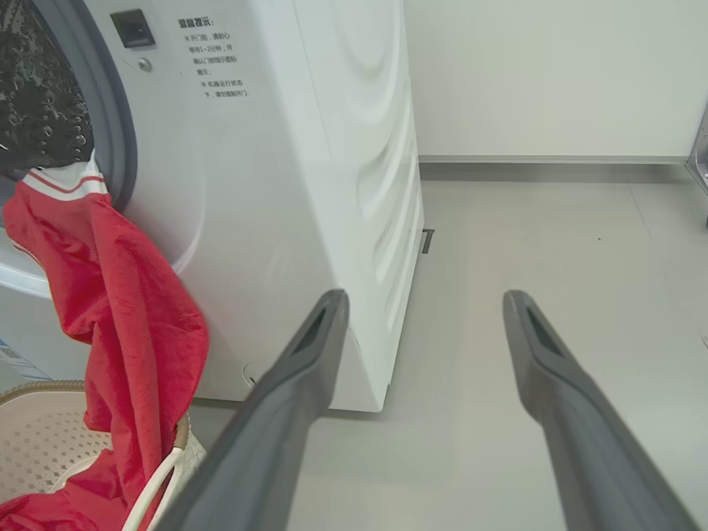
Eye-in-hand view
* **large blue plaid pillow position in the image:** not in the image
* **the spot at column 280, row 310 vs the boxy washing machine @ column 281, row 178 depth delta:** 9.8 cm
